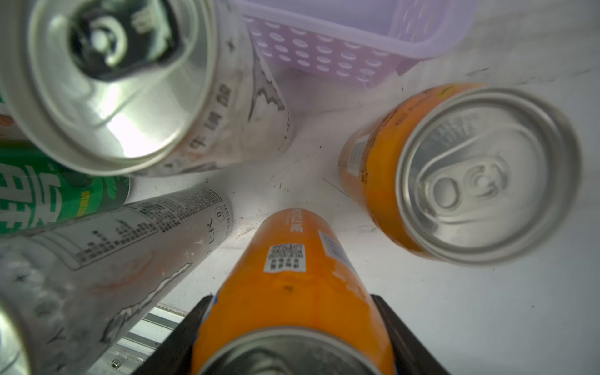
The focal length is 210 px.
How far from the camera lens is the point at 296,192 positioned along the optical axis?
0.623 ft

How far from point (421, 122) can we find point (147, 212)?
0.443 feet

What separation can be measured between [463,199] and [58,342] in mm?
136

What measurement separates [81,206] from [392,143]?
0.22 m

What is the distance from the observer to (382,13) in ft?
0.54

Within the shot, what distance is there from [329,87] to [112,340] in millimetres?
193

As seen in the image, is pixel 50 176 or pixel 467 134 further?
pixel 50 176

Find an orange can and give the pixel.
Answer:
(292, 276)

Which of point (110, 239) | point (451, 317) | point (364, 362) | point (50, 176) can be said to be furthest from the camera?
point (451, 317)

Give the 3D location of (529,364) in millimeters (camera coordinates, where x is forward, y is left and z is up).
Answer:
(186, -210, -146)

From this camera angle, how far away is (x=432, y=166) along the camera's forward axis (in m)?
0.07

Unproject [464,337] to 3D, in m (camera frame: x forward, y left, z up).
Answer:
(0.190, -0.156, -0.126)

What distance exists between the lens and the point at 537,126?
0.07m

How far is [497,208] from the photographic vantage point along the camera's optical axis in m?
0.07

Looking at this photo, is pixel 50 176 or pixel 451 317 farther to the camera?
pixel 451 317

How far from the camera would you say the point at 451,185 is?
7.1cm

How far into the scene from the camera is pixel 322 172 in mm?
185

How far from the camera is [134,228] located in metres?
0.10
